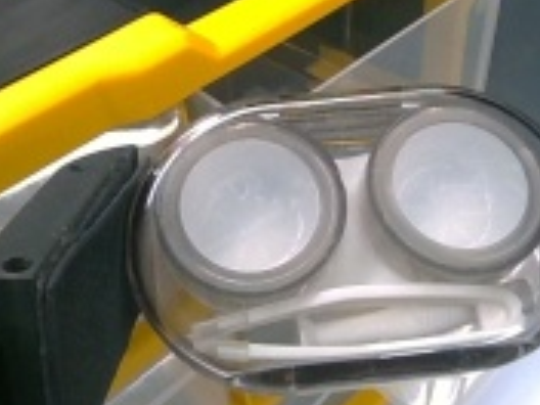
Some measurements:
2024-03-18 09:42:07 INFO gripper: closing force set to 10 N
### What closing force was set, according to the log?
The closing force was set to 10 N.

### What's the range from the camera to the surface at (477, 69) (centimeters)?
Approx. 24.2 cm.

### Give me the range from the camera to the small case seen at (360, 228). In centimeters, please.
Approx. 9.0 cm.

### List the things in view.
Clear case, two round containers, white tweezers, yellow bar, black gripper part, clear plastic panels

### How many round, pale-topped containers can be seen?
There are two.

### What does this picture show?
A clear, rounded case holding two round containers and a pair of white tweezers, with a yellow bar behind it and a black gripper part at the left.

